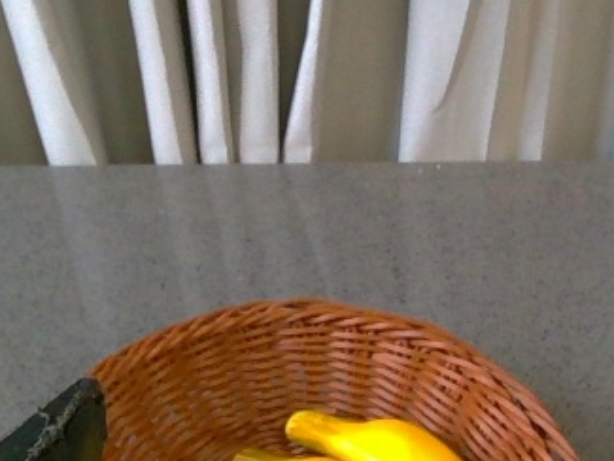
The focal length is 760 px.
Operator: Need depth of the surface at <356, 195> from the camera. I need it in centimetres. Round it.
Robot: Looking through the camera, the surface at <356, 195> is about 59 centimetres away.
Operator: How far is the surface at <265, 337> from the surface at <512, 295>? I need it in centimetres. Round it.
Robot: A straight line from the surface at <265, 337> to the surface at <512, 295> would be 19 centimetres long.
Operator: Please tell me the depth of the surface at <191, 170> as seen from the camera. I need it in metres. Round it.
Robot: The estimated depth of the surface at <191, 170> from the camera is 0.64 metres.
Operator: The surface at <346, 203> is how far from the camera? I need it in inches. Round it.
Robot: The depth of the surface at <346, 203> is 23 inches.
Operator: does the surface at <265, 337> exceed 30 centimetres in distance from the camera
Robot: yes
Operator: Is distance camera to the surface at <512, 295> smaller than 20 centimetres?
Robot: no
